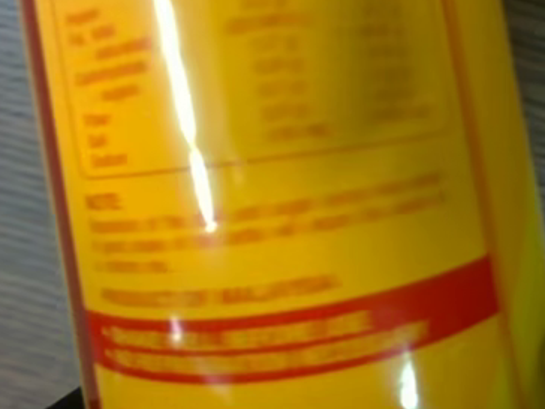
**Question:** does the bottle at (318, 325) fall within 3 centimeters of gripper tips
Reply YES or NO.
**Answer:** NO.

